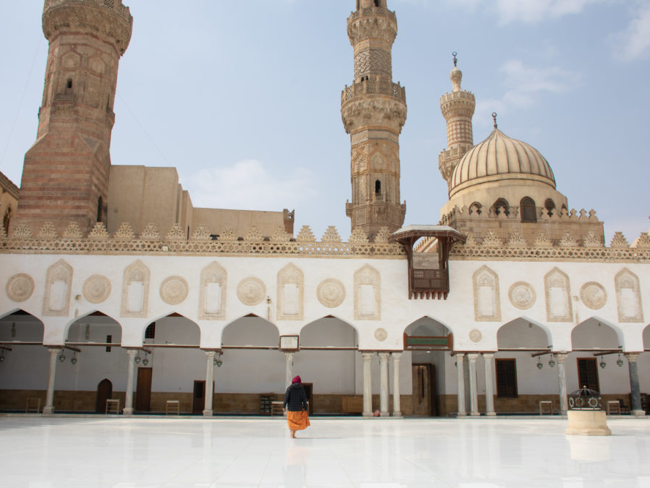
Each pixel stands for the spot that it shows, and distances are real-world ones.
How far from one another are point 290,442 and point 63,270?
12664 mm

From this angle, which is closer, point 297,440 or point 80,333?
point 297,440

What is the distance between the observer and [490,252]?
20696mm

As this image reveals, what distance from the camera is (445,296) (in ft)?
65.9

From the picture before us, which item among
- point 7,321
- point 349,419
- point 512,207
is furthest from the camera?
point 512,207

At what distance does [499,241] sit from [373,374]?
6.70 m

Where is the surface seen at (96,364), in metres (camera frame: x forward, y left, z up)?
(22.08, 8.35, -4.41)

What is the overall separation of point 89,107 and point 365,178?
475 inches

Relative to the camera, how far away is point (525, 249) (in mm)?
20824

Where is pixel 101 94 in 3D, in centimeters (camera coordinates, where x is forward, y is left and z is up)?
(2406, 890, 593)

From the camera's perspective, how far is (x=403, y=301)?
2013cm

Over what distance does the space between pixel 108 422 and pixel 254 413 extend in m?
7.45

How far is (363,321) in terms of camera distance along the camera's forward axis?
2001 centimetres

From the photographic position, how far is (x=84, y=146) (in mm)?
22897

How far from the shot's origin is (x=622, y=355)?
2295 cm

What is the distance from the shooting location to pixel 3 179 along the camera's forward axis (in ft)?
84.1

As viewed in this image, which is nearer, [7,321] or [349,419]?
[349,419]

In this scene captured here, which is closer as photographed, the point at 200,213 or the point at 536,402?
the point at 536,402

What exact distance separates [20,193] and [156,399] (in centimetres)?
919

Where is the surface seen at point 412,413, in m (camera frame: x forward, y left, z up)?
(22.69, -3.27, -6.29)

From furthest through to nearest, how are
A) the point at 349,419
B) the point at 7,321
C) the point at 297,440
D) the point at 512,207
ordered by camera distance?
the point at 512,207
the point at 7,321
the point at 349,419
the point at 297,440

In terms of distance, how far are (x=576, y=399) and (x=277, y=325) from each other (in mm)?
10269

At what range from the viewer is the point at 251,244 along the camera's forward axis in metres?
20.3
